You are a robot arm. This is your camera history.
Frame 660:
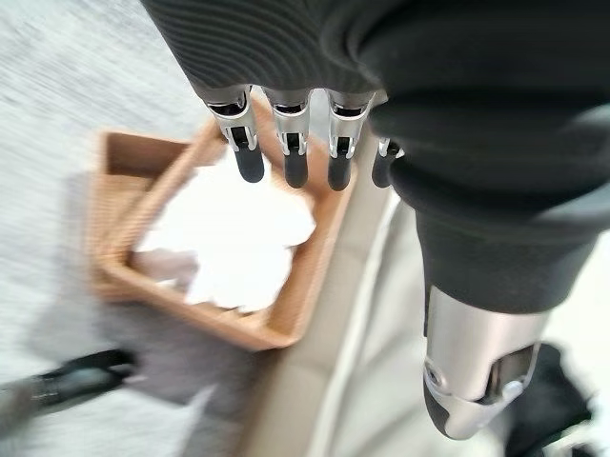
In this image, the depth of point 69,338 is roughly 0.482 m.
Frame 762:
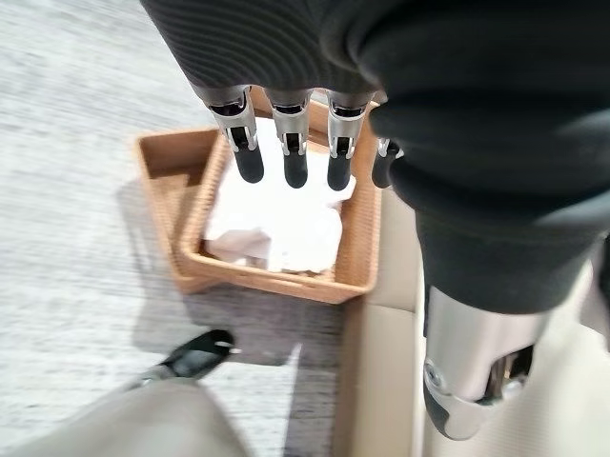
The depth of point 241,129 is 0.139 m.
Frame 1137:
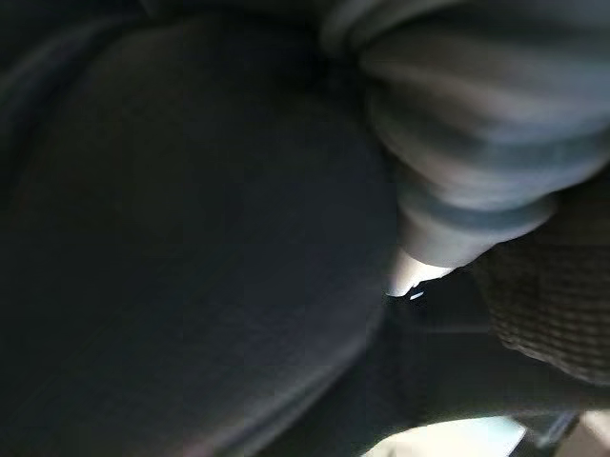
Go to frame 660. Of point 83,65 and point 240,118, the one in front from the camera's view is point 240,118.
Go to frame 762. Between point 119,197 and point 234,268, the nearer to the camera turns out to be point 234,268.
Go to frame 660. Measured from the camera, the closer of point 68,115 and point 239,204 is point 239,204.
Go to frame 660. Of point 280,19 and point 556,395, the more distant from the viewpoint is point 556,395.
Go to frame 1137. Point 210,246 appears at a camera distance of 0.074 m.
